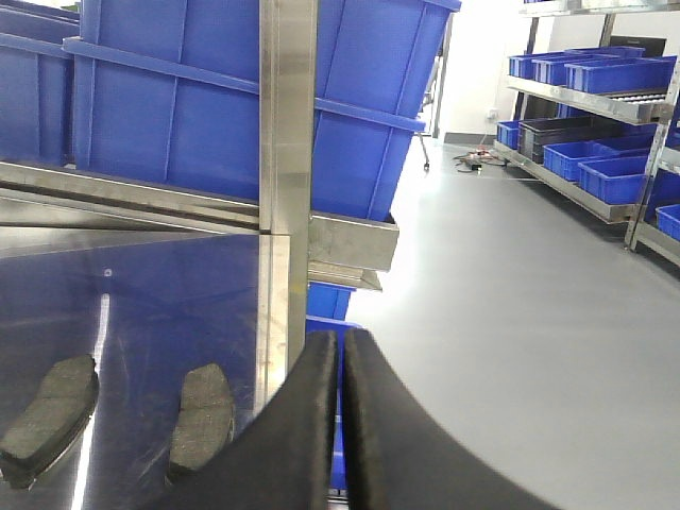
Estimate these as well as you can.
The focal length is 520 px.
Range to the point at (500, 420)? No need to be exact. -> 158 cm
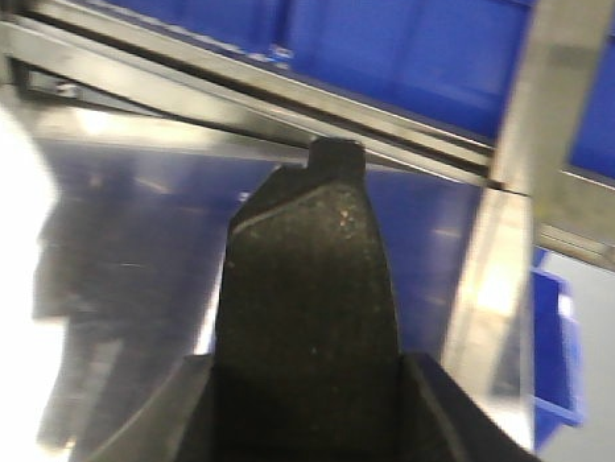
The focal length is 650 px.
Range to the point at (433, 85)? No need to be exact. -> 73 cm
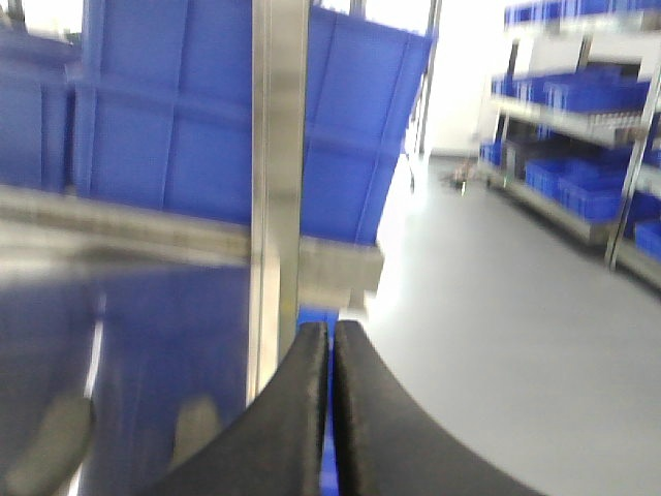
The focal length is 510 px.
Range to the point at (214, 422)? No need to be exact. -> 37 cm
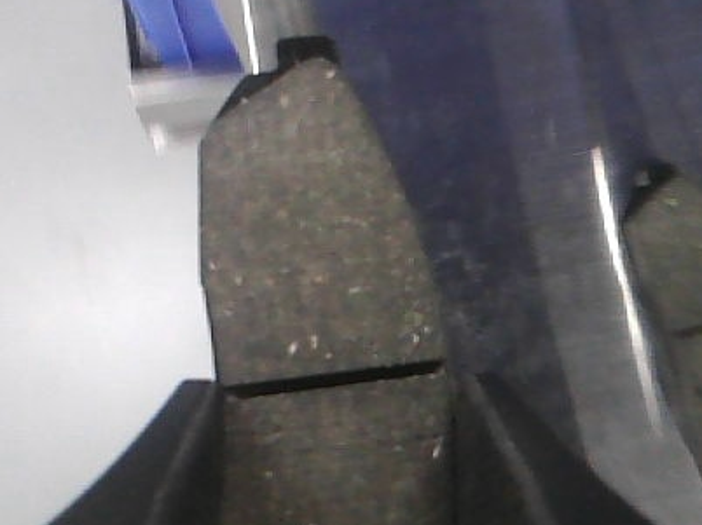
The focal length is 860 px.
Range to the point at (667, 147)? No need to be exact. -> 28 cm
